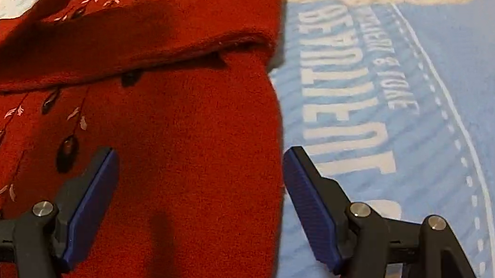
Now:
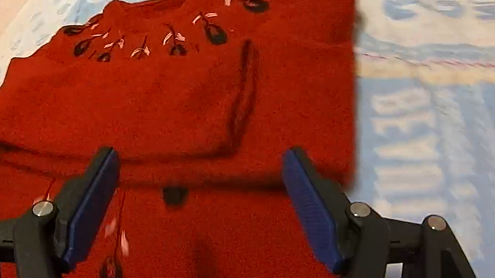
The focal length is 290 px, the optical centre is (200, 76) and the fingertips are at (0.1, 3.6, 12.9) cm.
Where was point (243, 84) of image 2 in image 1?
[193, 12]
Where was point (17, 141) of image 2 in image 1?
out of view
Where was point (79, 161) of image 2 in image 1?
[49, 81]
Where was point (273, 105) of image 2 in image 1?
[215, 21]
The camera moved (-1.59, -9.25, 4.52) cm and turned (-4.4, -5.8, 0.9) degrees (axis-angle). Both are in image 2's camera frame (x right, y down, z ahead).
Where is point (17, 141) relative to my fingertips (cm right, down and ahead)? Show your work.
Match in image 1: out of view, so can't triangulate
Depth ~ 25.2 cm
Right of the camera ~ -19.0 cm
Down from the camera ~ 6.8 cm
Offset = (right, down, depth) - fingertips = (-19.0, 6.8, 25.2) - (0.1, 3.6, 12.9) = (-19.1, 3.2, 12.3) cm
Is that point where the fingertips would close? no
